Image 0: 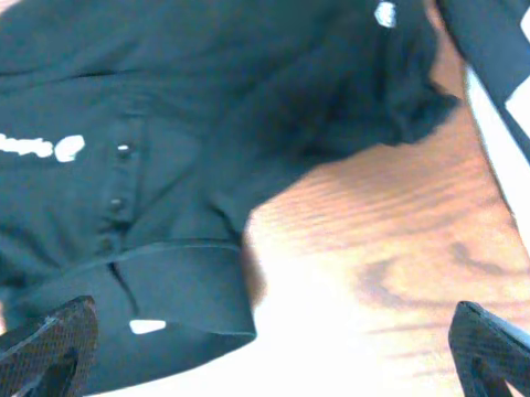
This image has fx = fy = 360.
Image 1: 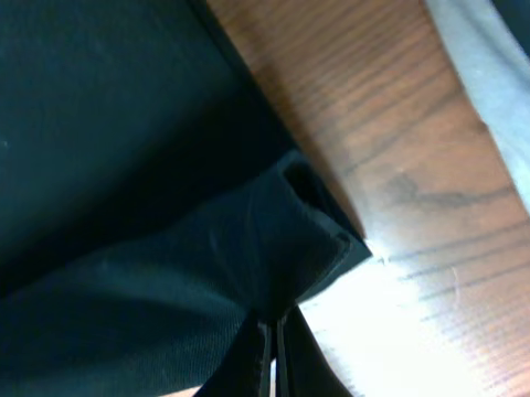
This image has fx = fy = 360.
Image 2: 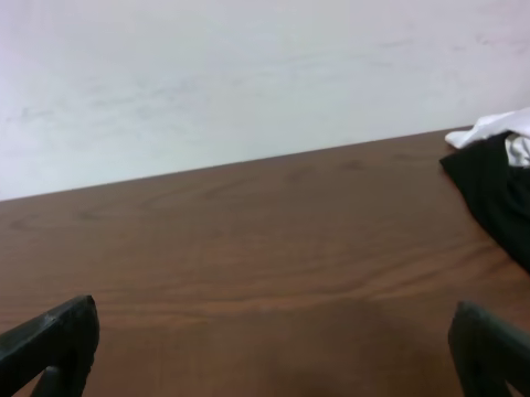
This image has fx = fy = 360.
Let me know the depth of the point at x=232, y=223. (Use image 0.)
29.4 cm
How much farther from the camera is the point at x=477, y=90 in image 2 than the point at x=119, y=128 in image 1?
36.8 cm
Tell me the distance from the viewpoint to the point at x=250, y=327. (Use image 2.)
31.1 cm
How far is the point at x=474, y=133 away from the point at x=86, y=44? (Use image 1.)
19.8 cm
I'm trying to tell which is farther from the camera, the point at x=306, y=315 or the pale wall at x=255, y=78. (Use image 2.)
the pale wall at x=255, y=78
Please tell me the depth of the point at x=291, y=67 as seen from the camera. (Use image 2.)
54.2 cm
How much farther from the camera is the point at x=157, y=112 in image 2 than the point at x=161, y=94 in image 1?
40.1 cm
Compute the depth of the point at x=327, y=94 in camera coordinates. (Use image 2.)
56.1 cm
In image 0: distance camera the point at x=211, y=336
27.4 cm
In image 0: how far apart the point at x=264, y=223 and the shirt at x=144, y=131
12.9 cm
